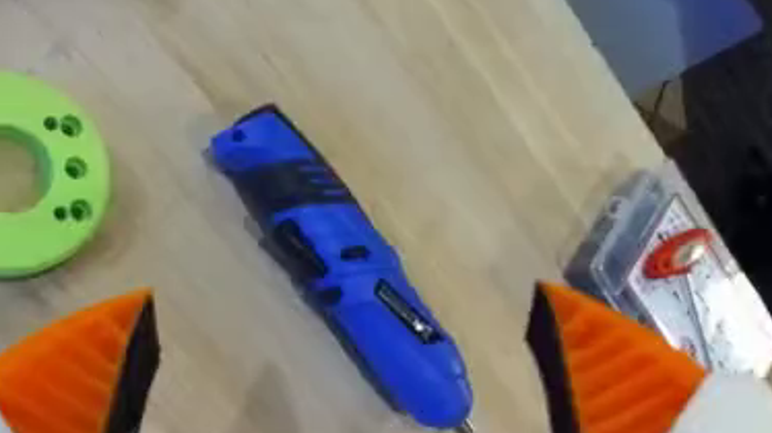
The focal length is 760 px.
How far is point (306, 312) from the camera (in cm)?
41.0
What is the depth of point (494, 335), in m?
0.487
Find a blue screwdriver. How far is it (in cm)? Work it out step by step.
Location: (327, 244)
Opposite edges: (318, 310), (395, 252)
Size in the image = sqrt((395 - 318)^2 + (310 - 252)^2) = 96 px
Actual size: about 5.1 cm
Depth = focal length * actual size / size in the image = 760 * 5.1 / 96 = 40.4 cm
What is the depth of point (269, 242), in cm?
40.4
